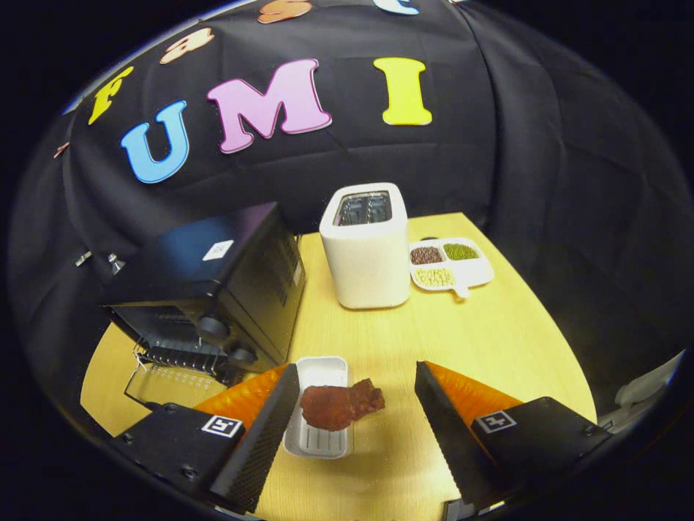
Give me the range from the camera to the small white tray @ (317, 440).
about 0.19 metres
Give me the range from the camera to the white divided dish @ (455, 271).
about 0.38 metres
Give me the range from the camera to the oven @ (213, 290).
about 0.20 metres
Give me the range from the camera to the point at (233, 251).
about 0.25 metres
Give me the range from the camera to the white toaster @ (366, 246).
about 0.30 metres
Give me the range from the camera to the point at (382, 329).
about 0.33 metres
